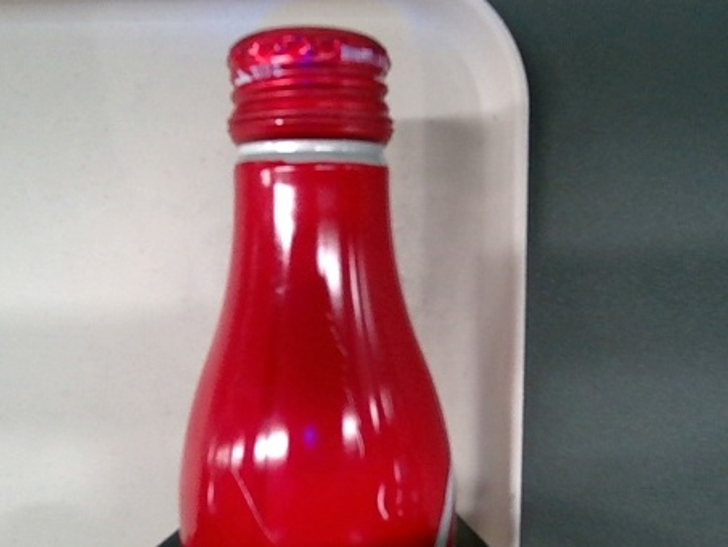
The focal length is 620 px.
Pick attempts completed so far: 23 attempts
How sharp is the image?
Slightly soft and grainy
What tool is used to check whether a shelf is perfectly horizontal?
A spirit level
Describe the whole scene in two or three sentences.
A shiny red bottle with a red screw cap lies on a pale beige tray with a rounded corner. The tray rests on a dark gray-green surface, which shows along the right side. The lower part of the bottle is cut off by the bottom of the photo.
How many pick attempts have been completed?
23 attempts
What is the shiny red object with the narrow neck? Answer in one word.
Bottle
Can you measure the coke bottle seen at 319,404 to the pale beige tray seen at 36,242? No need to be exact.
~11 centimetres
